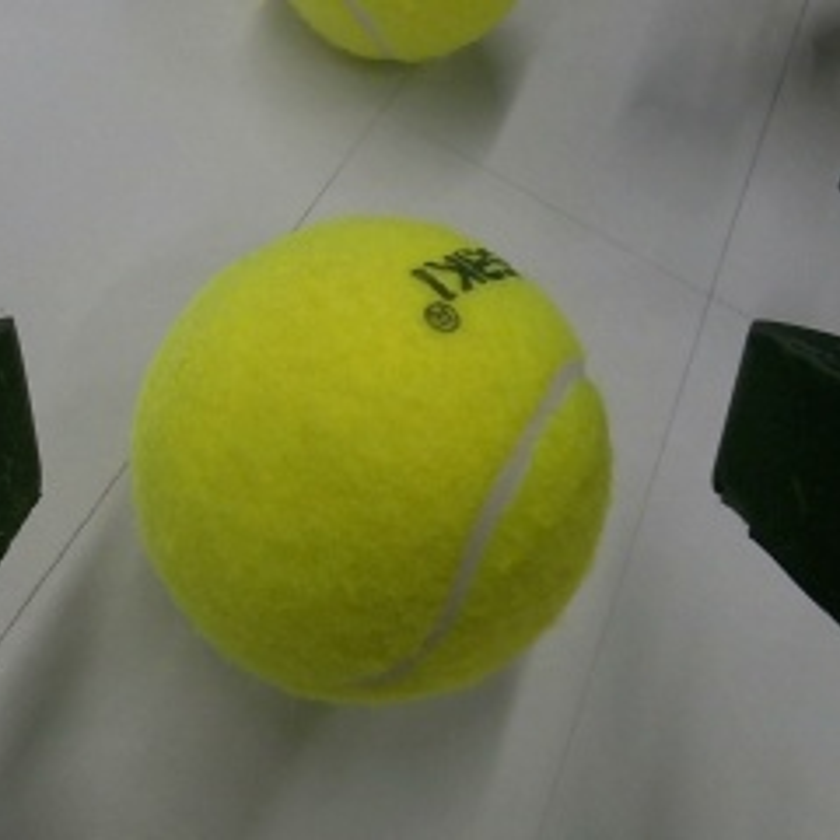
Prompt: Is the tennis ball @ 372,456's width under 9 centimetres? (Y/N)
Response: Y

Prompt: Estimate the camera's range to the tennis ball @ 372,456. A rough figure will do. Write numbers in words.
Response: eight centimetres

